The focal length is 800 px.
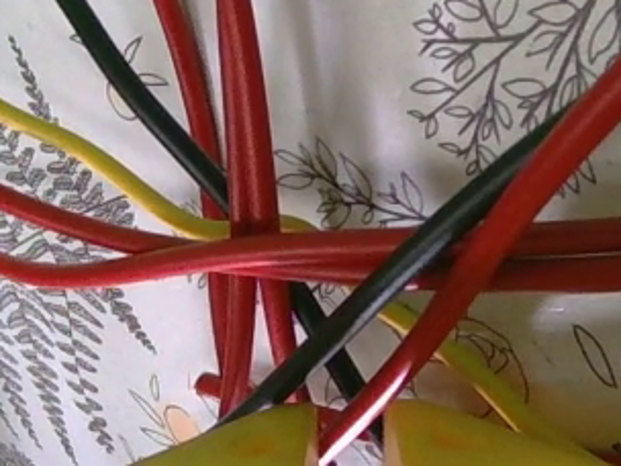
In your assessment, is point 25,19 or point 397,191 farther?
point 25,19

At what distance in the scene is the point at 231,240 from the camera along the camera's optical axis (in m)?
0.096

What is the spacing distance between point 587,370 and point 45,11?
9.7cm

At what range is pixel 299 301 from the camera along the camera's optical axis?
10.6 cm

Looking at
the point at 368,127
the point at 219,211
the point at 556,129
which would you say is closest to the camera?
the point at 556,129

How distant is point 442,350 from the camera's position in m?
0.097

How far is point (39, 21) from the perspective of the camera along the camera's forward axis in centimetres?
12.9

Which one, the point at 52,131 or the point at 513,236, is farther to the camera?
the point at 52,131

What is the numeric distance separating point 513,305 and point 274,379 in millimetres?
29

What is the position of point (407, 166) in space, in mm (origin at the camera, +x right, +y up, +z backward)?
(11, 8, -91)

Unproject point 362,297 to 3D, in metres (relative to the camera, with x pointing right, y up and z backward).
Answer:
(0.005, -0.007, -0.085)

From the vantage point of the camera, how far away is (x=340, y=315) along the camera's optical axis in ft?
0.285

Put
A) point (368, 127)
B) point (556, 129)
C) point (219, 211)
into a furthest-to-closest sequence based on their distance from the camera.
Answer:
point (219, 211), point (368, 127), point (556, 129)

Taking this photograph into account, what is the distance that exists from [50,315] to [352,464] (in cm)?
8.2

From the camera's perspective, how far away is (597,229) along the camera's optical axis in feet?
0.247

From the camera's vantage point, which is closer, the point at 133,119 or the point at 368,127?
the point at 368,127

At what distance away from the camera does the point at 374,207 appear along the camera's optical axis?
0.320 feet

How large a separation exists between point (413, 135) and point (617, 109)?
0.029 m

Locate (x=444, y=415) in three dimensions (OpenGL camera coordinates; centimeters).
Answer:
(1.4, -1.9, -8.7)

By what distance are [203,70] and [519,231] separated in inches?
2.07

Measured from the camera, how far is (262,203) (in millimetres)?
92

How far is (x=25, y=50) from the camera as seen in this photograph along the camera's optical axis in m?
0.136

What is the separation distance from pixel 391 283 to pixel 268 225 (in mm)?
19
